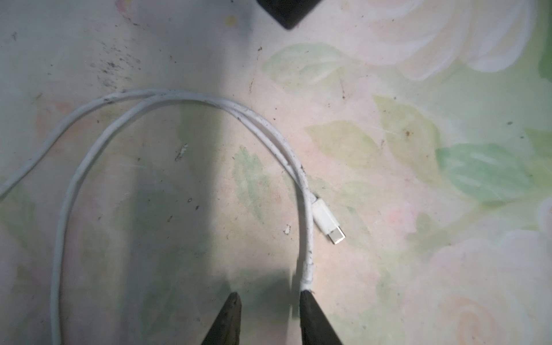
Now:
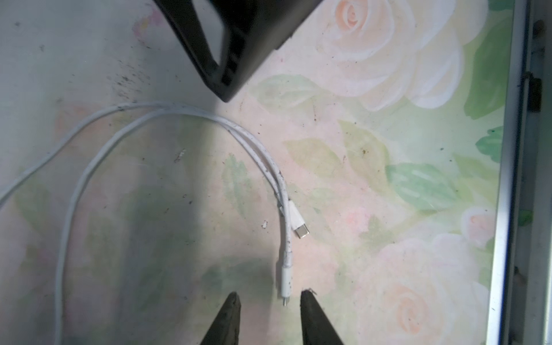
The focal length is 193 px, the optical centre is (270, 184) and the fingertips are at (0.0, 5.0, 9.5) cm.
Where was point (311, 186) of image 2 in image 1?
[342, 180]
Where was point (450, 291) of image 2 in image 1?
[525, 302]
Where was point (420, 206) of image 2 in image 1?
[482, 198]
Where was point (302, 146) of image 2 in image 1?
[328, 131]
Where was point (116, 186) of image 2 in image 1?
[109, 193]
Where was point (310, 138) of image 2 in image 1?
[339, 121]
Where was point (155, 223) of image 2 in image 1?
[158, 234]
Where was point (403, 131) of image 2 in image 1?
[457, 104]
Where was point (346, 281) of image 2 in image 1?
[390, 293]
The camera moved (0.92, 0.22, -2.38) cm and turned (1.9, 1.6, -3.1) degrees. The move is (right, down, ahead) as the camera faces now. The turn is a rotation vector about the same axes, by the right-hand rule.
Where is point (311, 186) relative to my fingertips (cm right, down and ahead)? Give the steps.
Same point in image 1: (342, 180)
Lens distortion: small
Without the rotation = (342, 180) rotated by (-1.9, -1.6, 3.1) degrees = (336, 190)
Shift in x = 336 − 311 = 25 px
Pixels from centre = 336 − 270 = 66 px
Depth = (focal length × move right − pixels from centre × move ahead) ÷ shift = (193 × 0.92 − 66 × (-2.38)) ÷ 25 = (177.56 − (-157.08)) ÷ 25 = 334.64 ÷ 25 = 13.4 cm
Right of the camera = (x − centre x) × depth ÷ focal length = (311 − 270) × 13.4 ÷ 193 = 2.8 cm
Down from the camera = (y − centre y) × depth ÷ focal length = (186 − 184) × 13.4 ÷ 193 = 0.1 cm
From the fingertips = (right, down, depth) − fingertips = (2.8, 0.1, 13.4) − (0.0, 5.0, 9.5) = (2.8, -4.9, 3.9) cm
Between the fingers? no
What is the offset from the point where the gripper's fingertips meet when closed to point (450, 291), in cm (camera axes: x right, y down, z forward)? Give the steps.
Same point in image 1: (525, 302)
Lens distortion: small
Without the rotation = (525, 302) rotated by (-1.9, -1.6, 3.1) degrees = (509, 320)
Shift in x = 509 − 450 = 59 px
Pixels from centre = 509 − 270 = 239 px
Depth = (focal length × move right − pixels from centre × move ahead) ÷ shift = (193 × 0.92 − 239 × (-2.38)) ÷ 59 = (177.56 − (-568.82)) ÷ 59 = 746.38 ÷ 59 = 12.7 cm
Right of the camera ≈ 11.9 cm
Down from the camera ≈ 6.6 cm
From the fingertips = (right, down, depth) − fingertips = (11.9, 6.6, 12.7) − (0.0, 5.0, 9.5) = (11.9, 1.6, 3.2) cm
Between the fingers? no
